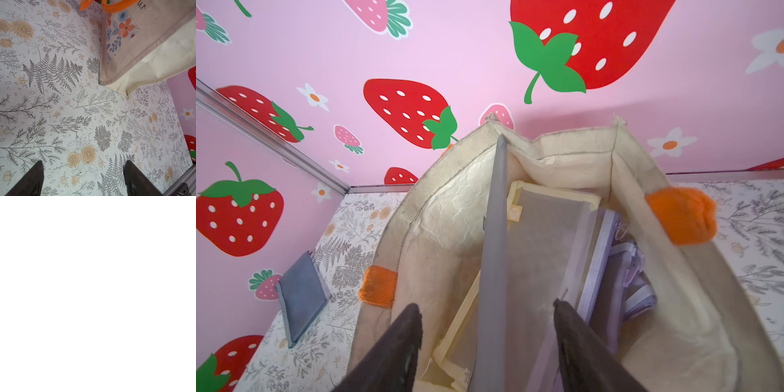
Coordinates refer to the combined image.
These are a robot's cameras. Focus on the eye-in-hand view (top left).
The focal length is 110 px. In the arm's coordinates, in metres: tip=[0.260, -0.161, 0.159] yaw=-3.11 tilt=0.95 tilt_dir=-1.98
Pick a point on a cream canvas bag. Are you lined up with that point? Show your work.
Cream canvas bag: at (136, 51)
Going straight down, the gripper lands at: (46, 154)
Error right in the picture ≈ 0.149 m
Error up in the picture ≈ 0.204 m
Picture right, in the arm's axes = (cos(yaw), sin(yaw)) = (cos(-3.11), sin(-3.11)) = (-1.000, -0.032)
Picture up, in the arm's axes = (-sin(yaw), cos(yaw)) = (0.032, -1.000)
Move = error right × picture right + error up × picture up = 0.149 × (-1.000, -0.032) + 0.204 × (0.032, -1.000) = (-0.142, -0.209) m
Goal = tip + move = (0.260, -0.161) + (-0.142, -0.209) = (0.118, -0.370) m
Distance to move = √((-0.142)² + (-0.209)²) = 0.253 m
Lined up (within 0.02 m)? 0.253 ≥ 0.02, so no
